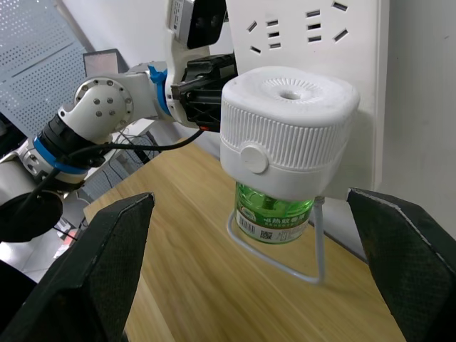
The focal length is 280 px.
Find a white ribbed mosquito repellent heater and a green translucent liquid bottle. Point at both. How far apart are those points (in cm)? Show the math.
White ribbed mosquito repellent heater: at (287, 117), depth ~ 10.1 cm
Green translucent liquid bottle: at (269, 220), depth ~ 15.5 cm
Gap in the image plane ~ 4.8 cm
Depth gap = 15.5 - 10.1 = 5.4 cm
Straight-line distance = sqrt(gap in the image plane**2 + depth gap**2) = sqrt(4.8**2 + 5.4**2) = 7.2 cm
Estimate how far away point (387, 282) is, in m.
0.079
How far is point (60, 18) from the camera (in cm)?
95.5
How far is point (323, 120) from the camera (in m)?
0.100
